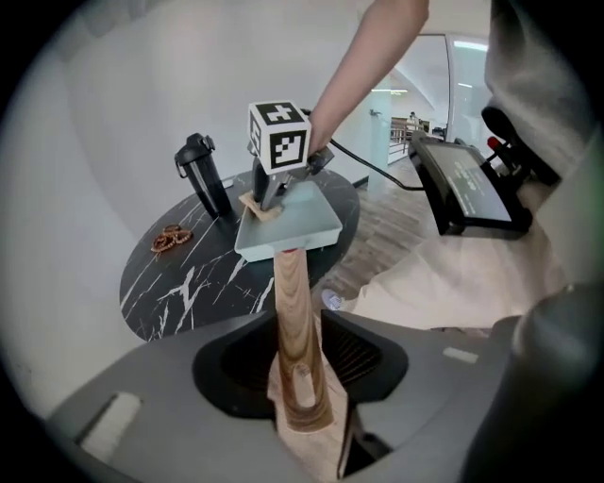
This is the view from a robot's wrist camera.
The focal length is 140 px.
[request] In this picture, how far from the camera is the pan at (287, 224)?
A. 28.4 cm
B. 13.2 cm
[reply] A. 28.4 cm
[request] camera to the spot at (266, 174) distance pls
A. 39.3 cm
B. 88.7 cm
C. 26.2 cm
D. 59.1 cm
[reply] C. 26.2 cm
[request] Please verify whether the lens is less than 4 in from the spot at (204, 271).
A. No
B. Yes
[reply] A. No
